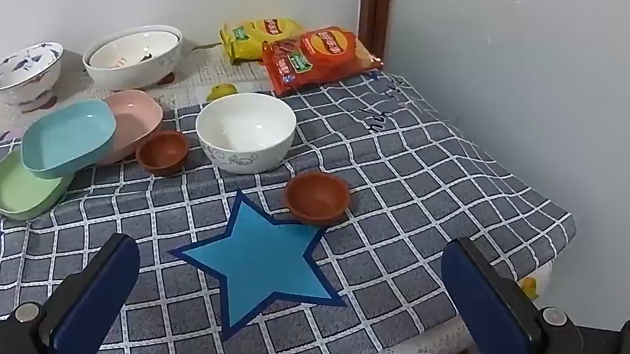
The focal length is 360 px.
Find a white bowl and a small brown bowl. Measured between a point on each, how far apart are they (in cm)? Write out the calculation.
White bowl: at (247, 139), depth ~ 47.1 cm
Small brown bowl: at (317, 197), depth ~ 39.9 cm
Offset in the image plane ~ 11.0 cm
Depth offset = 47.1 - 39.9 = 7.2 cm
Distance = sqrt(offset in the image plane**2 + depth offset**2) = sqrt(11.0**2 + 7.2**2) = 13.1 cm
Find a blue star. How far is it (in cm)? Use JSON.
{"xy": [263, 263], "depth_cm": 33.8}
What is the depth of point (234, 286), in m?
0.317
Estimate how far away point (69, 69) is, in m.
0.673
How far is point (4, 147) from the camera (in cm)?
44.8
